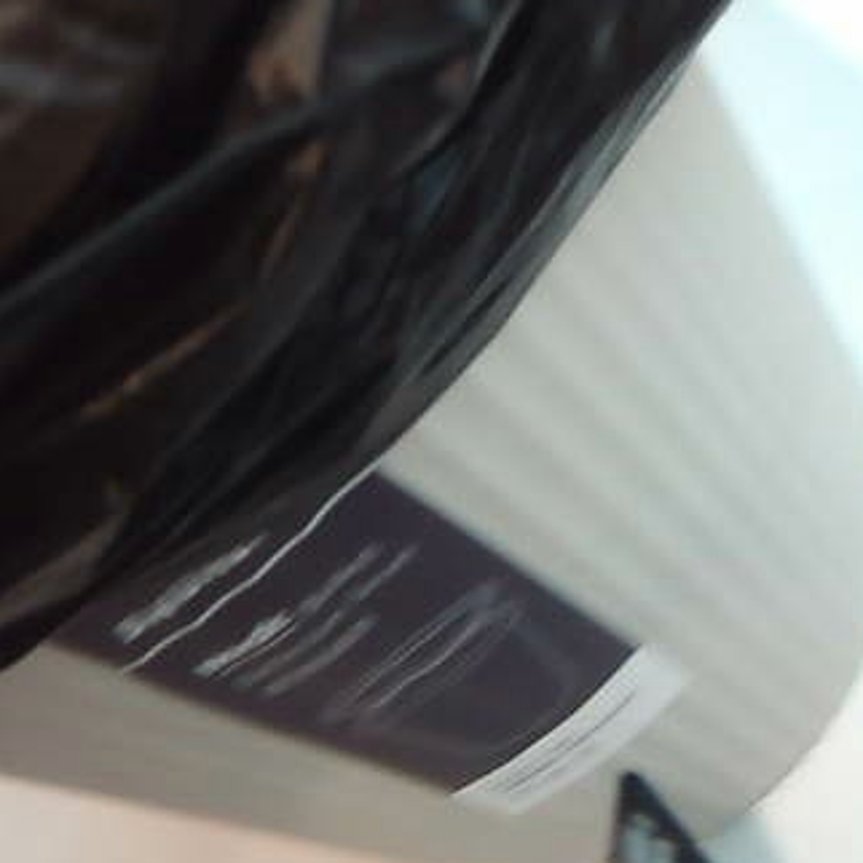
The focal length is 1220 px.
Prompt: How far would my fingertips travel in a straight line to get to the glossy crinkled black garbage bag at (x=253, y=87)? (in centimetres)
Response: 5.7 centimetres

